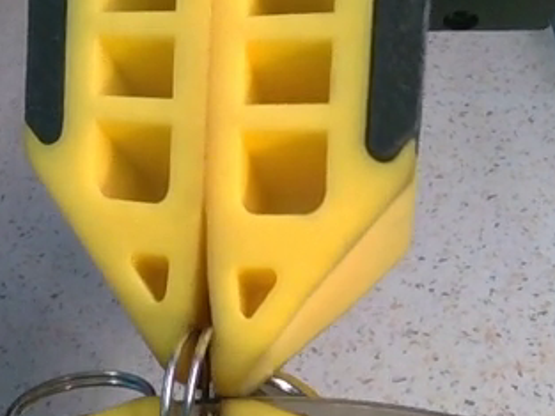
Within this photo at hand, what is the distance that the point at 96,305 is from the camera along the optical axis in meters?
0.361

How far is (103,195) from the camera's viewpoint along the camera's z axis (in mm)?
88

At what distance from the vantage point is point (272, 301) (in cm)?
8.5

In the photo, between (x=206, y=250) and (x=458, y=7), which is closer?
(x=206, y=250)

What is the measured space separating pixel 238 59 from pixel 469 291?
0.285 m

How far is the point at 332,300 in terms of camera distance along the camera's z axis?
9.0 centimetres

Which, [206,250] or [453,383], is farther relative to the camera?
[453,383]

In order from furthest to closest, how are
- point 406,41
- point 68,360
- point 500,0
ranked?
point 68,360
point 500,0
point 406,41

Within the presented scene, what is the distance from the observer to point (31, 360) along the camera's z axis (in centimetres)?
33.8

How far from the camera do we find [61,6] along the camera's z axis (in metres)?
0.088

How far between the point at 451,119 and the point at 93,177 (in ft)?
1.256

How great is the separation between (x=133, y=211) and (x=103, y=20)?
25 millimetres

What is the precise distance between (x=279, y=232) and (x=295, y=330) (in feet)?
0.043

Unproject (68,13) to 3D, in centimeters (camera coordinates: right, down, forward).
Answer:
(-2.8, -2.6, 8.8)

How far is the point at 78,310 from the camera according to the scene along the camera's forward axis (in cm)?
35.9

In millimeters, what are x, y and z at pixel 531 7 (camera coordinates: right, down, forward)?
(47, -38, 134)

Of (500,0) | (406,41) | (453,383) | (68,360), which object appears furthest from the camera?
(68,360)

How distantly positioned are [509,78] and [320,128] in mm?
419

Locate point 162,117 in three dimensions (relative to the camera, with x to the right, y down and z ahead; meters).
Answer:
(-0.015, -0.011, 0.086)

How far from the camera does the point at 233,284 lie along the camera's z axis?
86 mm

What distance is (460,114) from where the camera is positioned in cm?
44.6

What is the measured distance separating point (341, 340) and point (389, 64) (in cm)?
26.3
